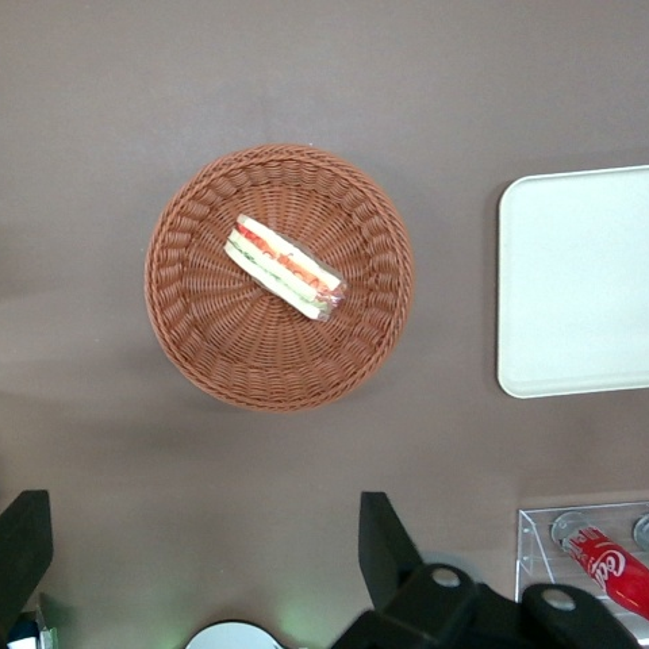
the sandwich @ <284, 265> less than 90 cm from the end effector fingertips
Reply YES or NO. YES
